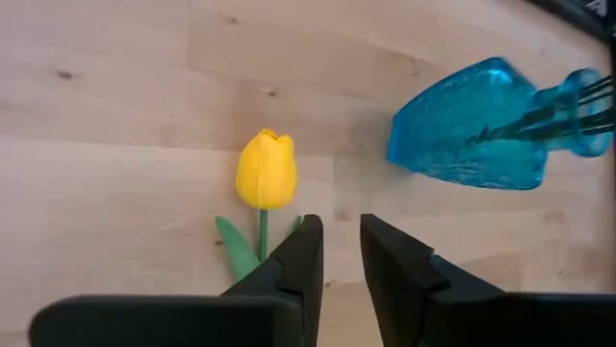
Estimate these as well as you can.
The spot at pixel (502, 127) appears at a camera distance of 179 mm.
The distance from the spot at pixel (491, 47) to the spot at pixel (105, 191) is 376 mm.
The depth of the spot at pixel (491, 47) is 331 mm.
